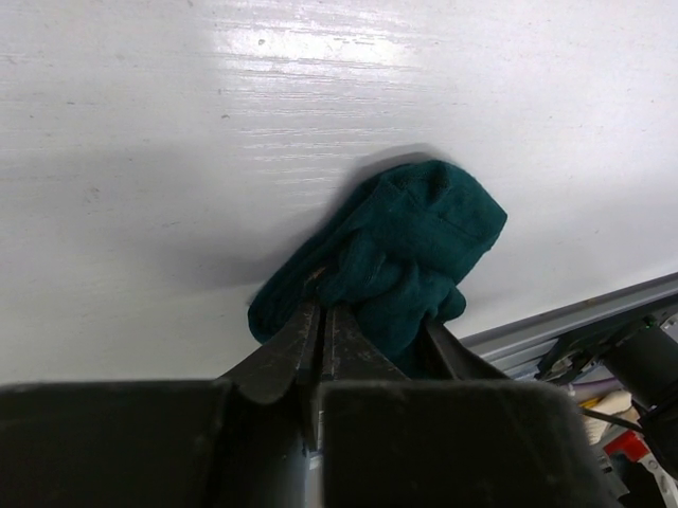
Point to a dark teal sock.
(409, 249)
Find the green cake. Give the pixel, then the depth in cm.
I don't see a green cake.
